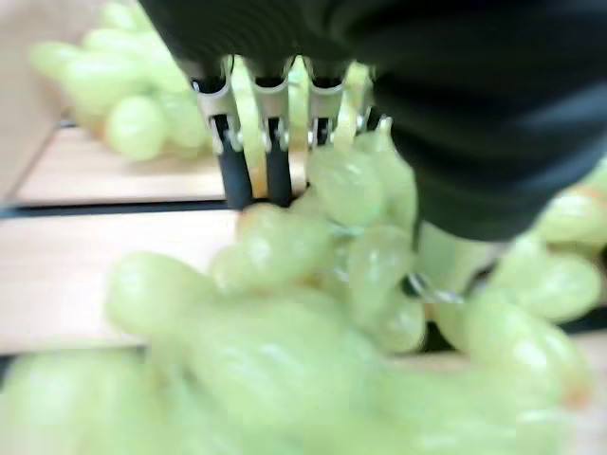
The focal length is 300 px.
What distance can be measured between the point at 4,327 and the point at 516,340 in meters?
0.198

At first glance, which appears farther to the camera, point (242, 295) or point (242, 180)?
point (242, 180)

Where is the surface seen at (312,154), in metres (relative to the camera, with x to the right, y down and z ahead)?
(0.001, -0.036, 0.118)

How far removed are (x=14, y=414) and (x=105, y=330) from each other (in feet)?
0.168

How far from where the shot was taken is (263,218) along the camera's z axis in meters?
0.111

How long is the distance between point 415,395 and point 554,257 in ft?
0.300

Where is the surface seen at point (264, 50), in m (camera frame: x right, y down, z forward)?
(-0.012, -0.049, 0.075)

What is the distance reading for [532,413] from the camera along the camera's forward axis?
8.3cm

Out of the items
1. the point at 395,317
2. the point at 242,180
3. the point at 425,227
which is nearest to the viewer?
the point at 425,227

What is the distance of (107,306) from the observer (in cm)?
9.9

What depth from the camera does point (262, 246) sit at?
4.17 inches

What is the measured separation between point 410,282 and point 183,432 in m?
0.078

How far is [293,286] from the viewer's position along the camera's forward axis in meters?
0.104

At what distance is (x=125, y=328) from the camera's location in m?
0.098

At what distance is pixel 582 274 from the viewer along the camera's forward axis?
12.2 centimetres

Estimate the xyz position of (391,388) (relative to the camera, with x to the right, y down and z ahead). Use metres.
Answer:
(0.024, 0.042, 0.088)

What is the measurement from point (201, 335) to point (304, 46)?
0.083 meters

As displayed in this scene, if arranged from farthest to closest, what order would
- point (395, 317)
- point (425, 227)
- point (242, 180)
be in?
point (242, 180), point (395, 317), point (425, 227)

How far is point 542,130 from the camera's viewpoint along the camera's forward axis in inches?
1.78

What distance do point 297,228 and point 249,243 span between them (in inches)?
0.71

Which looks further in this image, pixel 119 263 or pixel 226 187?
pixel 226 187

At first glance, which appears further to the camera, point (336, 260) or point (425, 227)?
point (336, 260)

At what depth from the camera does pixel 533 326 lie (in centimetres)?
9.5
